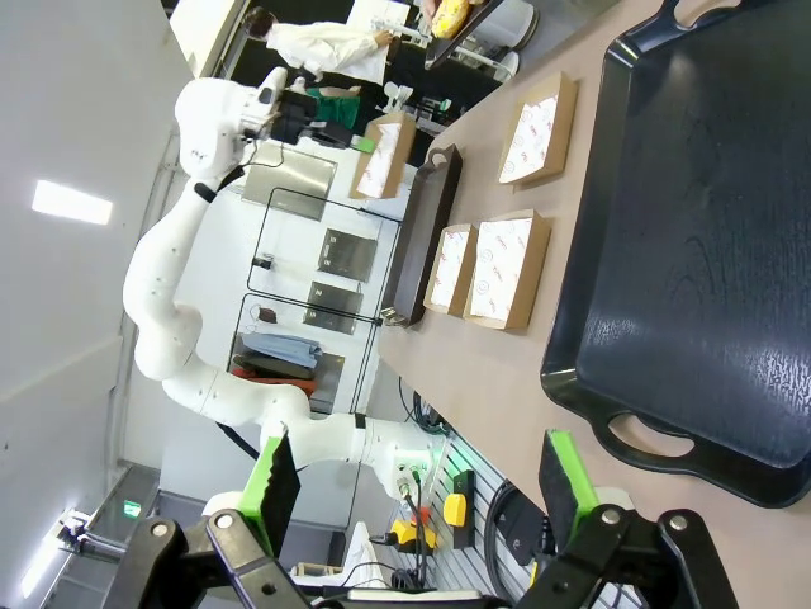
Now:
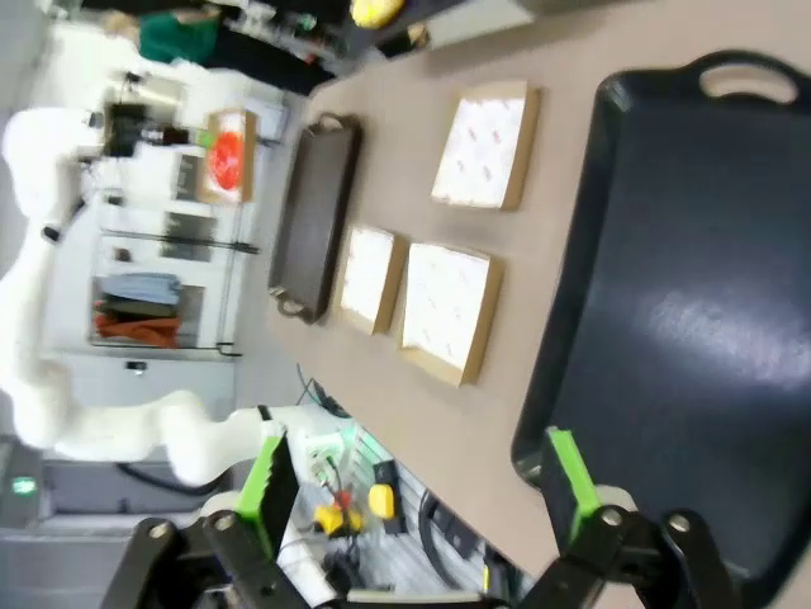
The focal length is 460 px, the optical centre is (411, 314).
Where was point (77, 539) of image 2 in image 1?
hidden
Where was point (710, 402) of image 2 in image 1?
[715, 272]
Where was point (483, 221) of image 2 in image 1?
[539, 195]
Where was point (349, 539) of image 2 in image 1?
[419, 557]
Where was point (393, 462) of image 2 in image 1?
[472, 473]
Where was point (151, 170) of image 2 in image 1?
[301, 243]
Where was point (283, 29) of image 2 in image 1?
[421, 111]
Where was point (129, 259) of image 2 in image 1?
[274, 321]
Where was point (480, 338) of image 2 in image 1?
[529, 287]
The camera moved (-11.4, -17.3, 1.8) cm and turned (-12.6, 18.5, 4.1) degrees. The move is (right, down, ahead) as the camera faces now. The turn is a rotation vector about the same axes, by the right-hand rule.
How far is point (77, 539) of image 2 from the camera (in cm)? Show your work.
Same point in image 1: hidden, so can't triangulate
Estimated depth ≈ 263.4 cm
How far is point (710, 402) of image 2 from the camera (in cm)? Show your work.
Same point in image 1: (715, 272)
Lens distortion: too large to triangulate
Estimated depth ≈ 29.4 cm
